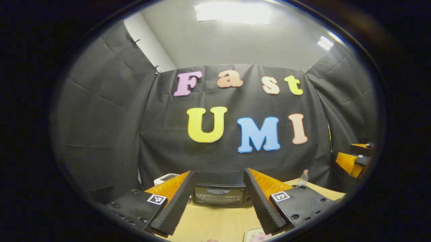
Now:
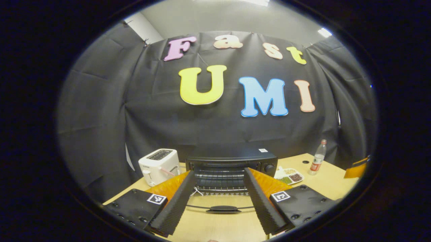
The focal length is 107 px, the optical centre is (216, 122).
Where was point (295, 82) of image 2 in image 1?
[289, 116]
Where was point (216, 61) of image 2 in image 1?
[218, 101]
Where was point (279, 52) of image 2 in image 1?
[276, 85]
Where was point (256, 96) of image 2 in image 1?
[251, 135]
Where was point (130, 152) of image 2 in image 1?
[142, 173]
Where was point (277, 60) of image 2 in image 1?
[274, 95]
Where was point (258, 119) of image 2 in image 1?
[252, 154]
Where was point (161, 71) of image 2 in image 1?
[171, 106]
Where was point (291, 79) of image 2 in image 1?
[286, 113]
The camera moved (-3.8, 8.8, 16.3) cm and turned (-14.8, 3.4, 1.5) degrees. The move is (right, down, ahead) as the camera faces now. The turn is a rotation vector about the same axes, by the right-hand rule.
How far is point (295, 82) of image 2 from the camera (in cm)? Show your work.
Match in image 1: (289, 116)
Lens distortion: too large to triangulate
Estimated depth ≈ 65.0 cm
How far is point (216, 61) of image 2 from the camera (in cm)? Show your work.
Match in image 1: (218, 101)
Lens distortion: too large to triangulate
Estimated depth ≈ 71.4 cm
